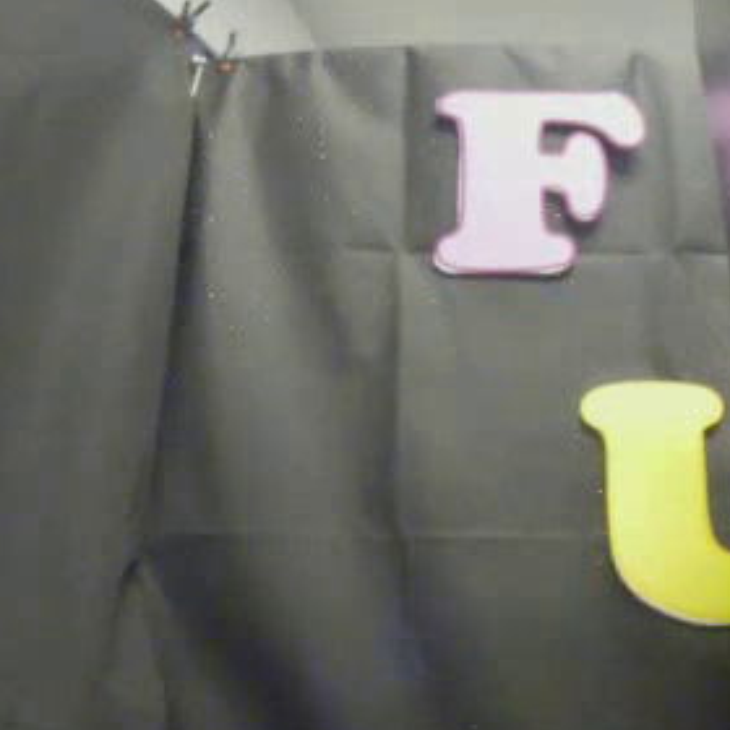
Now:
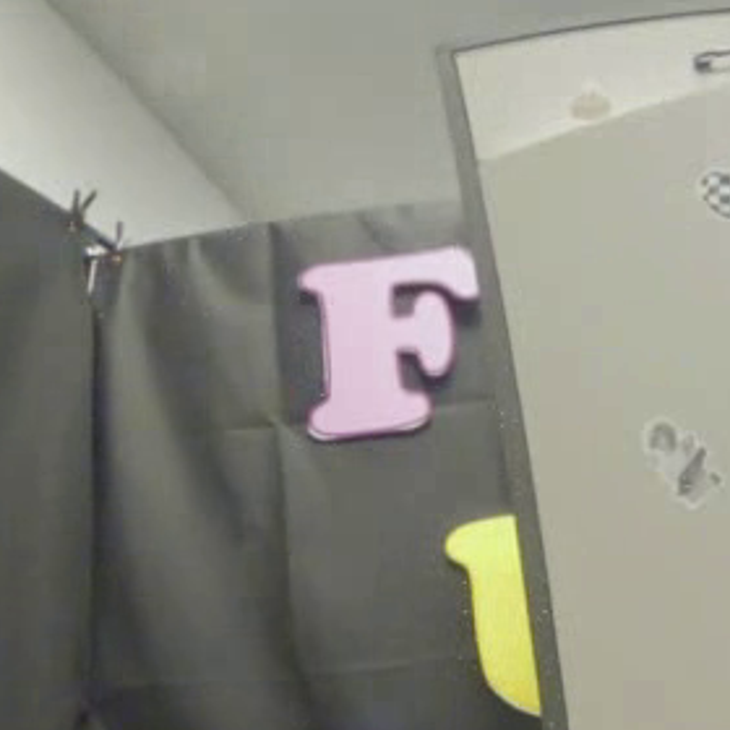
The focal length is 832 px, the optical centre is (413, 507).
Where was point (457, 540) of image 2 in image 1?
[594, 402]
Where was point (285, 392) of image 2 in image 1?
[410, 218]
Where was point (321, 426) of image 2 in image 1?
[448, 258]
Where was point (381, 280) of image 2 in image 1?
[531, 114]
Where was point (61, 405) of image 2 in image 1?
[149, 208]
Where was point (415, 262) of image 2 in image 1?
[570, 101]
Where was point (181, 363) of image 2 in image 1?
[292, 177]
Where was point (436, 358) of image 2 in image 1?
[586, 202]
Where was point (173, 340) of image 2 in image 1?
[285, 152]
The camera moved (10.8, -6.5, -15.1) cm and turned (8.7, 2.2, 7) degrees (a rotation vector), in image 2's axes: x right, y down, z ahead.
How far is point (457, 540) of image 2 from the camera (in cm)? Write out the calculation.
Match in image 1: (594, 402)
Lens distortion: too large to triangulate
Depth by eye: about 107.1 cm
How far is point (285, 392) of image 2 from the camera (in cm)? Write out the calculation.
Match in image 1: (410, 218)
Lens distortion: too large to triangulate
Depth by eye: about 120.3 cm
